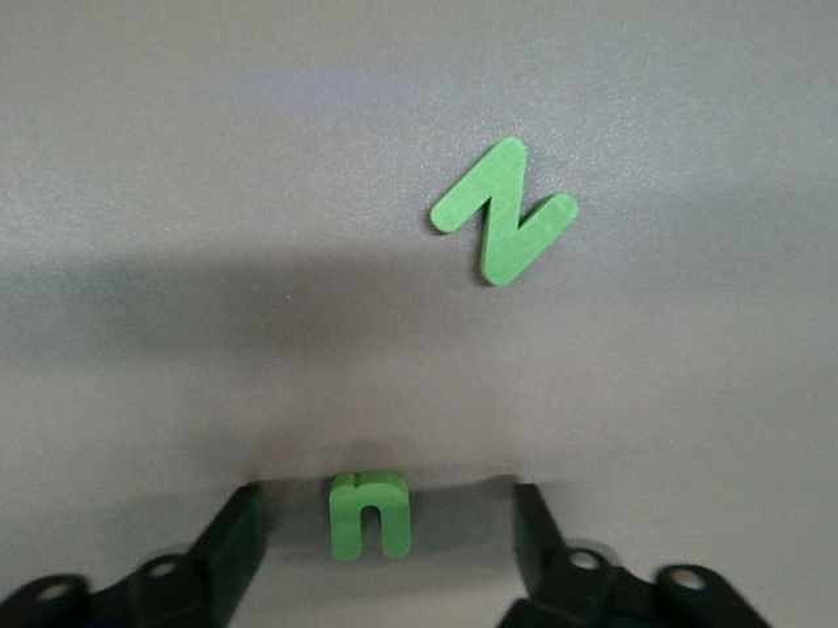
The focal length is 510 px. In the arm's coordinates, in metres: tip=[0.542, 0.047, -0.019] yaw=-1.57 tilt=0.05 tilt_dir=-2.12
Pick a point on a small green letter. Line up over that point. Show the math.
Small green letter: pixel (380, 489)
Spot straight below the gripper: (388, 500)
Error right in the picture ≈ -0.002 m
Error up in the picture ≈ 0.013 m
Picture right, in the arm's axes = (cos(yaw), sin(yaw)) = (cos(-1.57), sin(-1.57)) = (0.001, -1.000)
Picture up, in the arm's axes = (-sin(yaw), cos(yaw)) = (1.000, 0.001)
Move = error right * picture right + error up * picture up = -0.002 * (0.001, -1.000) + 0.013 * (1.000, 0.001) = (0.013, 0.002) m
New position = tip + move = (0.542, 0.047) + (0.013, 0.002) = (0.555, 0.049) m
Length of the move = sqrt(0.013^2 + 0.002^2) = 0.013 m
Lined up already (within 0.02 m)? 0.013 < 0.02, so yes
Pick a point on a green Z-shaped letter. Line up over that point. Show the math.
Green Z-shaped letter: pixel (513, 245)
Spot straight below the gripper: (388, 500)
Error right in the picture ≈ 0.035 m
Error up in the picture ≈ 0.081 m
Picture right, in the arm's axes = (cos(yaw), sin(yaw)) = (cos(-1.57), sin(-1.57)) = (0.001, -1.000)
Picture up, in the arm's axes = (-sin(yaw), cos(yaw)) = (1.000, 0.001)
Move = error right * picture right + error up * picture up = 0.035 * (0.001, -1.000) + 0.081 * (1.000, 0.001) = (0.081, -0.035) m
New position = tip + move = (0.542, 0.047) + (0.081, -0.035) = (0.623, 0.012) m
Length of the move = sqrt(0.081^2 + (-0.035)^2) = 0.088 m
Lined up already (within 0.02 m)? 0.088 >= 0.02, so no
